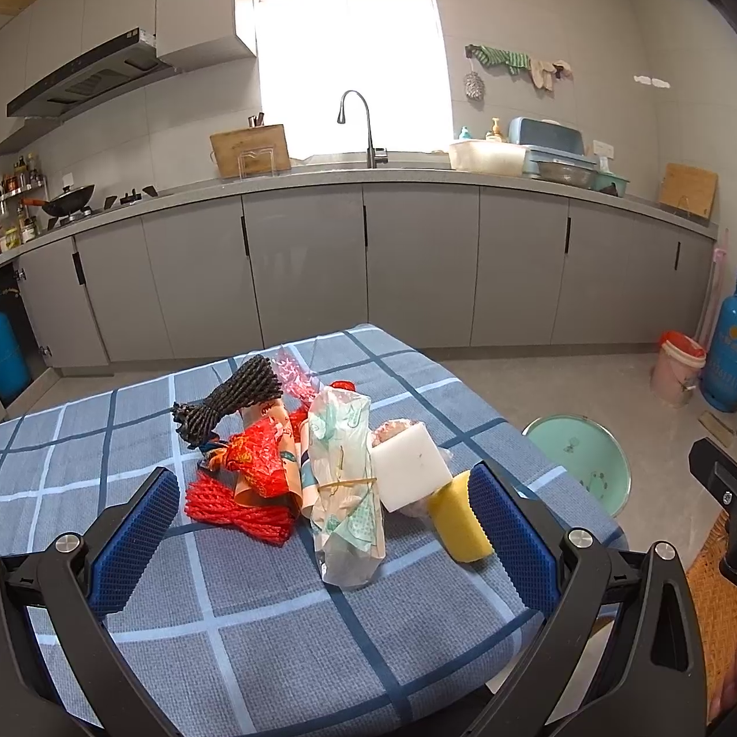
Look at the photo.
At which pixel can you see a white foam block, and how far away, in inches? (408, 467), 10 in
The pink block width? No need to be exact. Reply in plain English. There isn't a pink block in this view.
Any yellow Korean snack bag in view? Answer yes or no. No
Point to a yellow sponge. (460, 528)
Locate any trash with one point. (319, 461)
